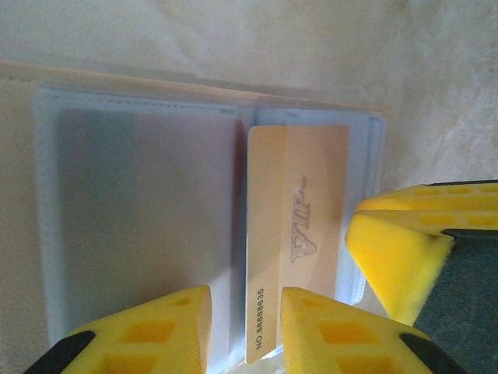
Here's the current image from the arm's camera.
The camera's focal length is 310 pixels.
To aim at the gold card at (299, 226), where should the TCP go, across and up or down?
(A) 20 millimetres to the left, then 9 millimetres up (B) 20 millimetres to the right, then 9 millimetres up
B
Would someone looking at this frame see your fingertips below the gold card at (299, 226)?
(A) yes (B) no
A
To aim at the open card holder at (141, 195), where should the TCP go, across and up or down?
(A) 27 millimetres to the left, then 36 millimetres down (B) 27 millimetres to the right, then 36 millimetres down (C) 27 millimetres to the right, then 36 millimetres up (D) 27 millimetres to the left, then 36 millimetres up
D
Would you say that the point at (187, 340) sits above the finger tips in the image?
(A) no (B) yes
A
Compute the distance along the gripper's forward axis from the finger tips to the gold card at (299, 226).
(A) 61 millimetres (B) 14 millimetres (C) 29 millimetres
C
